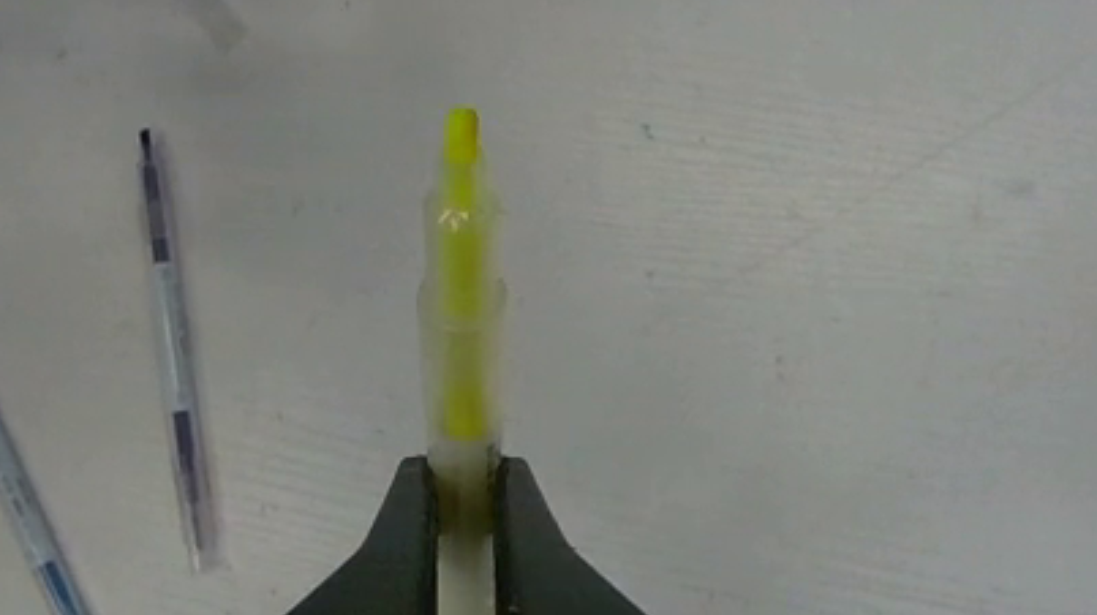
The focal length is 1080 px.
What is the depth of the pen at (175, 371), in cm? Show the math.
True size ≈ 14.5 cm
Endpoints: (141, 132), (205, 571)
Apparent size = √((205 - 141)² + (571 - 132)²) = 444 px
Depth = focal length · true size / apparent size = 1080 · 14.5 / 444 = 35.3 cm
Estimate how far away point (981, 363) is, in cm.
29.7
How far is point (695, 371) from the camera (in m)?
0.314
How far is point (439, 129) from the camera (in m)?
0.333
